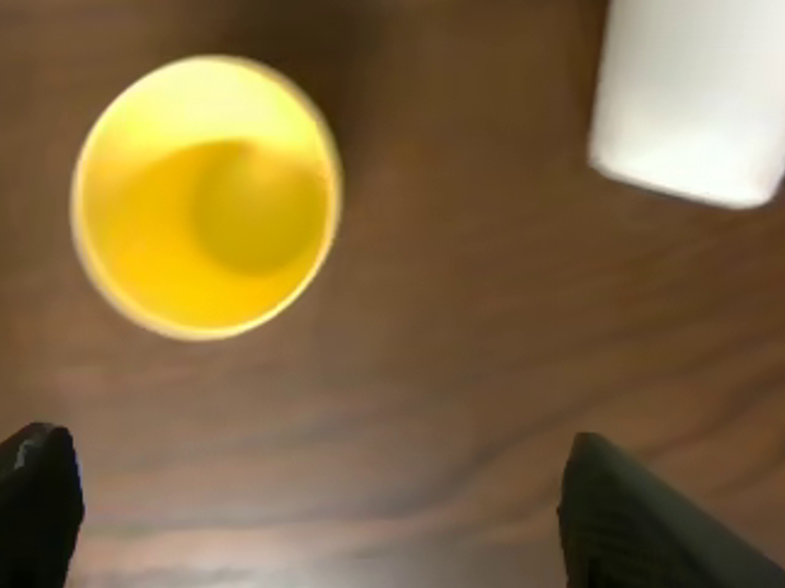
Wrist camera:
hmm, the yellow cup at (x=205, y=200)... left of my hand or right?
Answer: left
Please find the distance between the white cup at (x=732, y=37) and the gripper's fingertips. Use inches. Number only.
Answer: 8.0
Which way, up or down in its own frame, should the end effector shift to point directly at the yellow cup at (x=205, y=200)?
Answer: down
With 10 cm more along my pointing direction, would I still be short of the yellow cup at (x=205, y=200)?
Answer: Yep.
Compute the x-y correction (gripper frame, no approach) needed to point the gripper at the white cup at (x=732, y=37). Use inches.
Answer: right: 4.9 / up: 0.8
